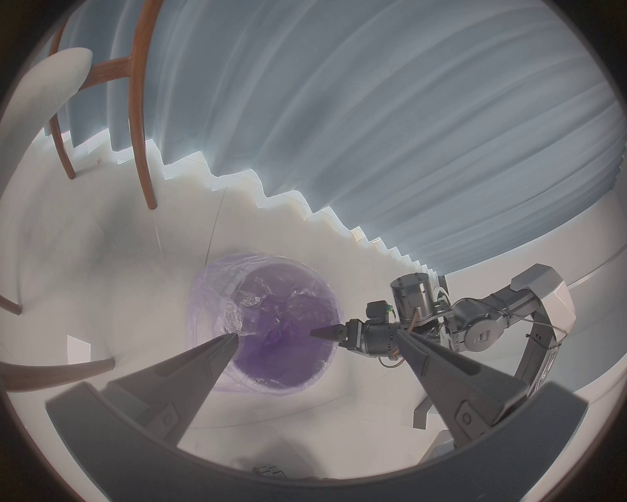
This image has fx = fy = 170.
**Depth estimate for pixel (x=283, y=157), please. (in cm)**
47.9 centimetres

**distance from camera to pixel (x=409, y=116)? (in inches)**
14.3 inches

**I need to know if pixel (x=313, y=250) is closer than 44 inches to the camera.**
yep

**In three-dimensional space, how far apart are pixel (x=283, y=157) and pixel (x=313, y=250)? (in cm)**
36.9 centimetres

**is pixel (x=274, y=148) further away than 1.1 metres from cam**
nope

